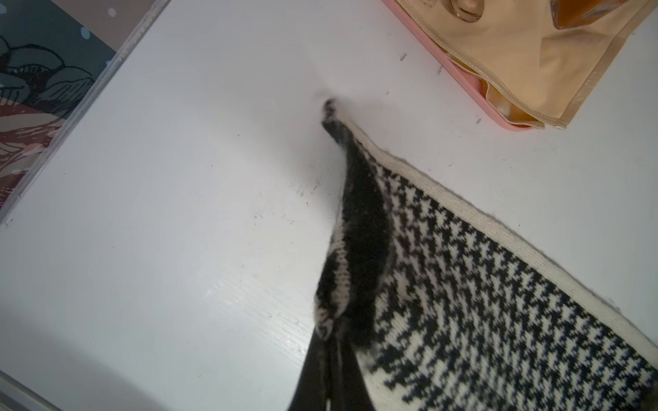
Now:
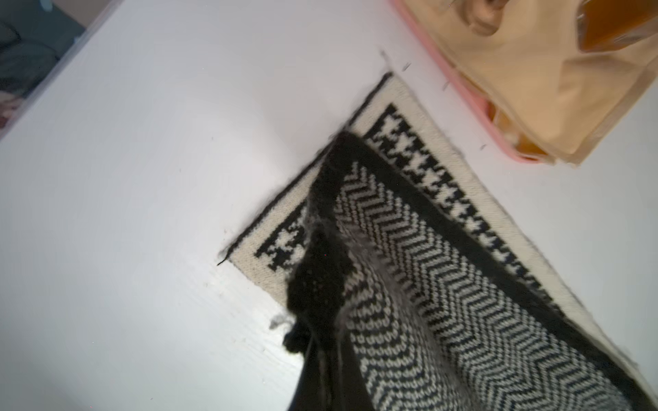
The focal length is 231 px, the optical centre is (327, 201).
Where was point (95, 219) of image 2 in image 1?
[141, 216]
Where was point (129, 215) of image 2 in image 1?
[170, 210]
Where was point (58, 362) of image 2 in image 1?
[116, 347]
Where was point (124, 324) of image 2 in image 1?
[172, 308]
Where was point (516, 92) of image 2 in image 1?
[503, 69]
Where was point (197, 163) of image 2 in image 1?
[226, 158]
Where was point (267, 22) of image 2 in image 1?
[278, 29]
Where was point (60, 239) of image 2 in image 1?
[111, 236]
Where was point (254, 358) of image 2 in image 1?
[290, 329]
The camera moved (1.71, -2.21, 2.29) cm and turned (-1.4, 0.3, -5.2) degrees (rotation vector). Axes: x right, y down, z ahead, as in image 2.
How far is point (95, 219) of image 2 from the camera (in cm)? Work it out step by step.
Same point in image 1: (141, 216)
Lens distortion: small
Without the rotation = (141, 216) rotated by (1.4, -0.3, 5.2) degrees = (139, 193)
Parallax in x = 139 - 95 = 44 px
Pixels from centre = 139 - 327 = -188 px
Depth = (focal length * move right - pixels from centre * move ahead) / parallax = (231 * 1.71 - (-188) * 2.29) / 44 = (395.01 - (-430.52)) / 44 = 825.53 / 44 = 18.8 cm
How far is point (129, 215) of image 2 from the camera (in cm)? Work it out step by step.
Same point in image 1: (170, 210)
Lens distortion: small
Without the rotation = (170, 210) rotated by (1.4, -0.3, 5.2) degrees = (168, 190)
Parallax in x = 168 - 129 = 39 px
Pixels from centre = 168 - 327 = -159 px
Depth = (focal length * move right - pixels from centre * move ahead) / parallax = (231 * 1.71 - (-159) * 2.29) / 39 = (395.01 - (-364.11)) / 39 = 759.12 / 39 = 19.5 cm
